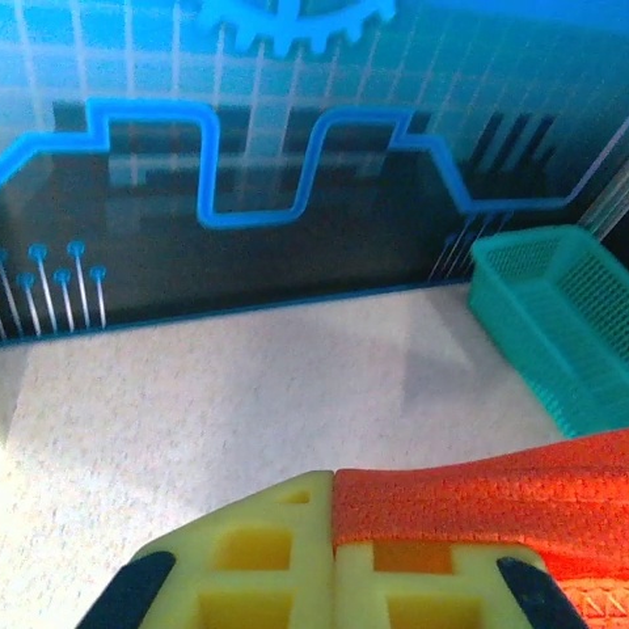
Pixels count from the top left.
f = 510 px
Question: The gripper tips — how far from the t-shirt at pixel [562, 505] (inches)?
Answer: 1.5 inches.

